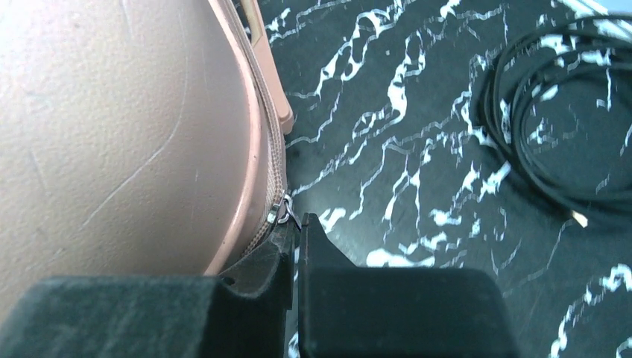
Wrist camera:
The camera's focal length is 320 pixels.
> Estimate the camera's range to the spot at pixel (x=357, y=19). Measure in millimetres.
About 287 millimetres.
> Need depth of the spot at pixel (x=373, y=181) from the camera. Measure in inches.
About 9.9 inches.
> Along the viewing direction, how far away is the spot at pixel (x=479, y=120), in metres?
About 0.262 metres.
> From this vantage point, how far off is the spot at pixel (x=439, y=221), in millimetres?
About 243 millimetres.
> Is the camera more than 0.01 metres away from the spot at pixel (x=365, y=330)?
Yes.
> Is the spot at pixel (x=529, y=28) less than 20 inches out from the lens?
Yes.
